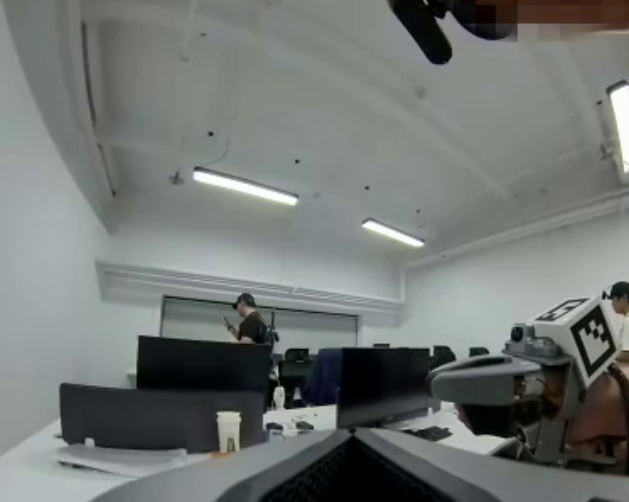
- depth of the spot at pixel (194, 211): 405.7 cm
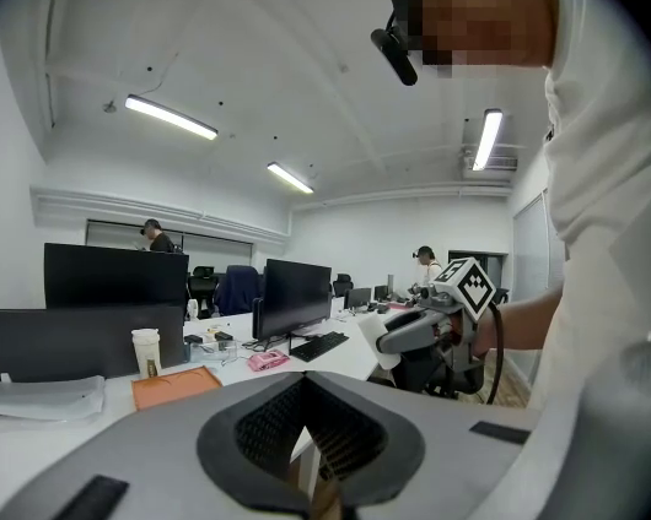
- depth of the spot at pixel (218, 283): 287.7 cm
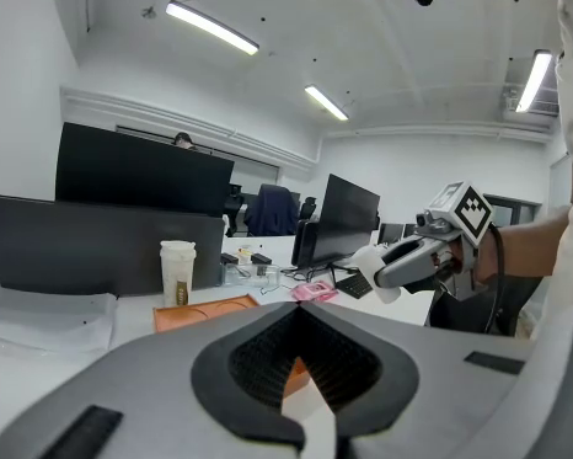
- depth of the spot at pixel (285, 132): 396.2 cm
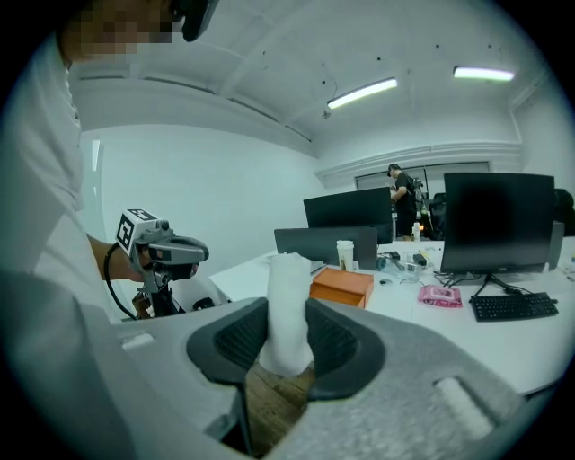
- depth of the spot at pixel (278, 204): 246.6 cm
